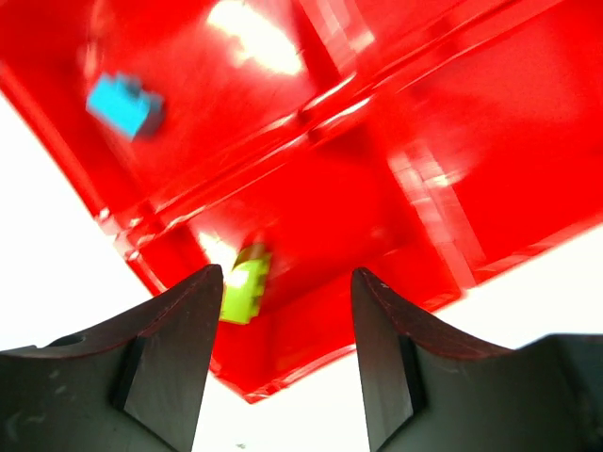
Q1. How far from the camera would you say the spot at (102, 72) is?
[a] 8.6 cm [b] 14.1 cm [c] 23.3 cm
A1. [c]

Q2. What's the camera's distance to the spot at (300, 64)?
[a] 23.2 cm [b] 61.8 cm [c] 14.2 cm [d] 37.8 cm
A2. [a]

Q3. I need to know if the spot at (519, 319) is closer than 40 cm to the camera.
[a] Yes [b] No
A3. [a]

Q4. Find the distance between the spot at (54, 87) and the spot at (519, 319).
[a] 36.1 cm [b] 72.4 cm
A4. [a]

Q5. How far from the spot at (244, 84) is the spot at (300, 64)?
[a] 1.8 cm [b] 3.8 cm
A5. [b]

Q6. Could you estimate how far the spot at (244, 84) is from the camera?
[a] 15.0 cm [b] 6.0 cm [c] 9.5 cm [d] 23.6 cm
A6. [d]

